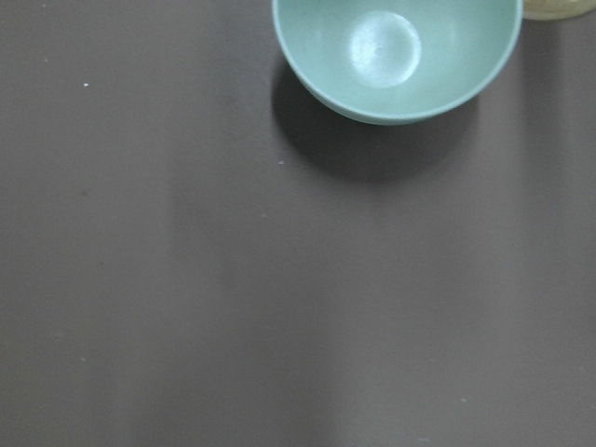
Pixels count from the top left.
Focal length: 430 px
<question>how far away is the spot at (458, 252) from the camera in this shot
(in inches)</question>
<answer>The spot at (458, 252) sits about 10.8 in away.</answer>
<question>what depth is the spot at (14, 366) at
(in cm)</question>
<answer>About 27.7 cm.</answer>
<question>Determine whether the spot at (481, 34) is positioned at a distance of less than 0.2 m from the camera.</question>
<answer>no</answer>
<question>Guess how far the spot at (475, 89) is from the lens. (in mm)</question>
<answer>226 mm or so.</answer>
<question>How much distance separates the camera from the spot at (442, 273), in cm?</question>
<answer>Estimated at 27.4 cm.</answer>
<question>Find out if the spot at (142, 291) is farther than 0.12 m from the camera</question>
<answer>yes</answer>
